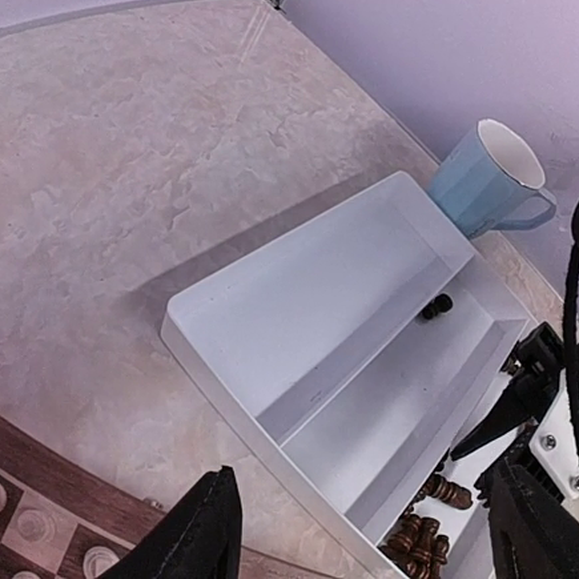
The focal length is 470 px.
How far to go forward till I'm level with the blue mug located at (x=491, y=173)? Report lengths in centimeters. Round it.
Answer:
~31 centimeters
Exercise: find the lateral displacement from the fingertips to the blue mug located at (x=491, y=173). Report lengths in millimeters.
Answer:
Right by 113 millimeters
